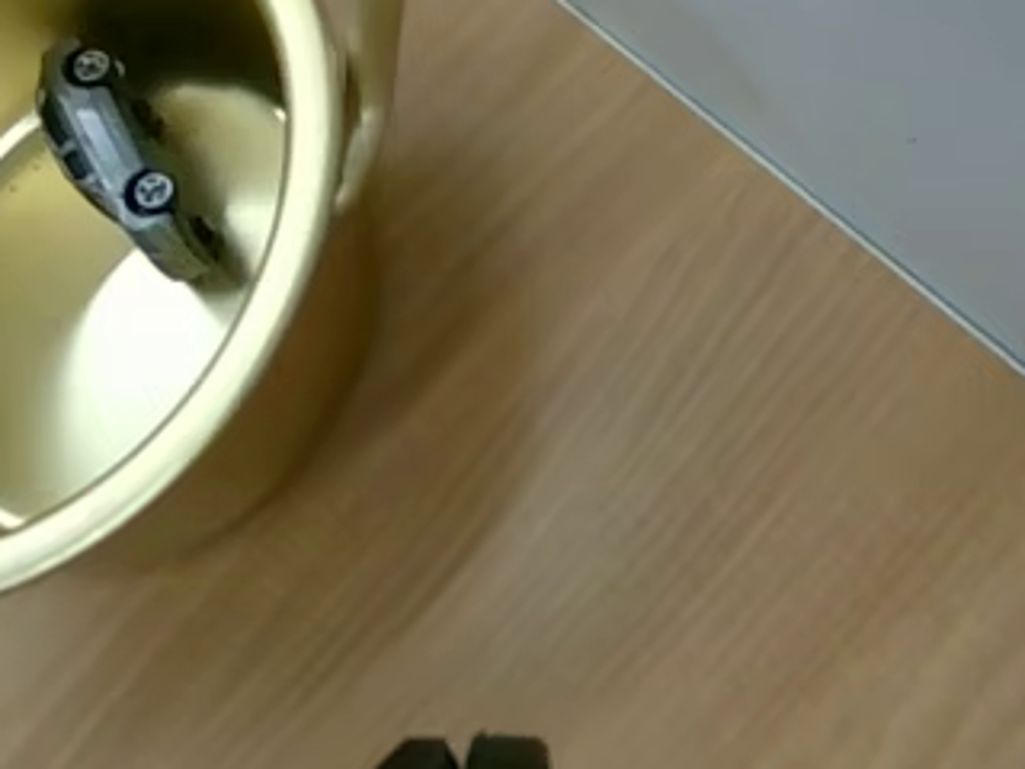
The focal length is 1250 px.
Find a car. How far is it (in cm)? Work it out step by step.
Position in the image: (126, 158)
Endpoints: (57, 50), (190, 284)
Apparent span = √((190 − 57)² + (284 − 50)²) = 269 px
True span ≈ 6.1 cm
Depth = focal length × true span / apparent span = 1250 × 6.1 / 269 = 28.3 cm
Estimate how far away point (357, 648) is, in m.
0.271
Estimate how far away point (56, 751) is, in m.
0.281
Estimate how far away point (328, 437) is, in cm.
28.4
